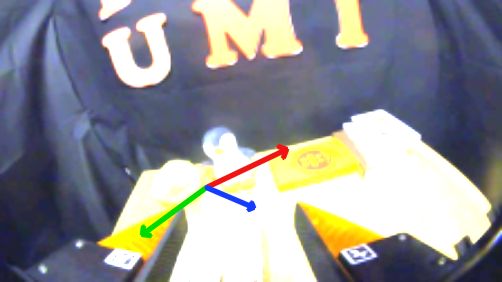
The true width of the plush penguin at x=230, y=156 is 12 centimetres.
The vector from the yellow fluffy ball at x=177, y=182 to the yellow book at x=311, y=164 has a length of 42 centimetres.
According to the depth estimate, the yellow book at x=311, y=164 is 62 centimetres from the camera.
